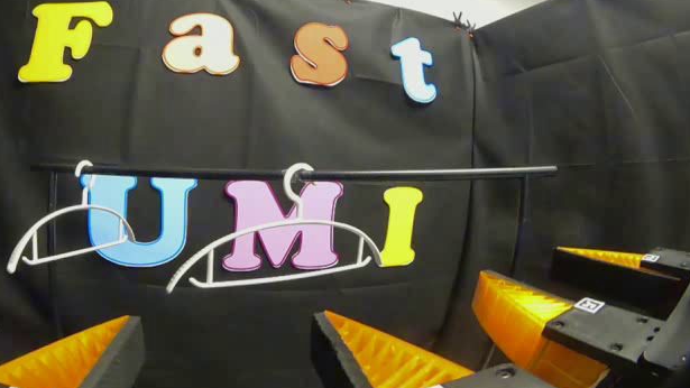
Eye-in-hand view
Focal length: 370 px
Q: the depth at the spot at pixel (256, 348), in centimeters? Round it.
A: 100 cm or so.
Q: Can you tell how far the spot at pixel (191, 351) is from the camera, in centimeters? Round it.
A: I'd estimate 92 cm.
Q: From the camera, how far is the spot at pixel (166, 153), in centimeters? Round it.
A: Somewhere near 91 cm.
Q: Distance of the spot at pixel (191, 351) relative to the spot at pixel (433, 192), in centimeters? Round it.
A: I get 97 cm.
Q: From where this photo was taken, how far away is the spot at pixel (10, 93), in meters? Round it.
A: Roughly 0.67 m.
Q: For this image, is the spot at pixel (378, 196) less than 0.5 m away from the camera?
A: Nope.
